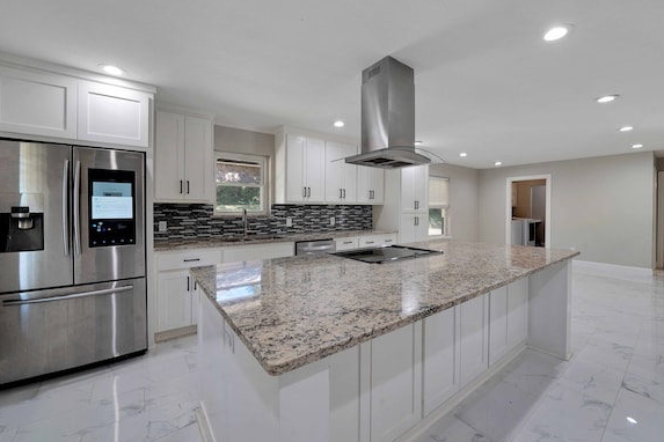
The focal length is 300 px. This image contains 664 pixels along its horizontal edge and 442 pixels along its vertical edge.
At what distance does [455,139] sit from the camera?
14.2ft

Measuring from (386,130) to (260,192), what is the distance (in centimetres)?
237

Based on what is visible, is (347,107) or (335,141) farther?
(335,141)

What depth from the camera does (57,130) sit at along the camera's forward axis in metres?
2.21

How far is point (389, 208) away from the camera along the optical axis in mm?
4776

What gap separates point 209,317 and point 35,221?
1630 mm

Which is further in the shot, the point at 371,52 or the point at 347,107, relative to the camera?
the point at 347,107

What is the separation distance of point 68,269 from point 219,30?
2005 millimetres

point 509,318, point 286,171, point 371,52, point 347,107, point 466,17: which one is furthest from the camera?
point 286,171

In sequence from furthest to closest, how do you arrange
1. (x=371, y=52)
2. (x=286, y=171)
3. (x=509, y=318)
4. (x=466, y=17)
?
(x=286, y=171) → (x=509, y=318) → (x=371, y=52) → (x=466, y=17)

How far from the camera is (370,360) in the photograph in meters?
1.37

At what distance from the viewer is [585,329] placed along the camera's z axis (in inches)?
121

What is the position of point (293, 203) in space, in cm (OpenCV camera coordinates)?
(-49, -24, 389)

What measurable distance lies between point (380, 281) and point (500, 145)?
4292 mm

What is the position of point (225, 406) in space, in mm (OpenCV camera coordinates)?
(-466, 815, 1347)

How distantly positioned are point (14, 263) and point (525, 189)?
10.3m

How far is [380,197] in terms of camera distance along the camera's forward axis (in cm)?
483

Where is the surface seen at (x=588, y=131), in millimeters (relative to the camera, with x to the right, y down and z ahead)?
(3361, -1182, 3808)

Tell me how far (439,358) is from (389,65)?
193 centimetres

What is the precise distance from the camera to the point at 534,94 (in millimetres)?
2627

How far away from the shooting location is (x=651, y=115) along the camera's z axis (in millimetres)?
3101

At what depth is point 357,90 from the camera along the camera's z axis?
103 inches

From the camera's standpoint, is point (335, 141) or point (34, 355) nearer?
point (34, 355)
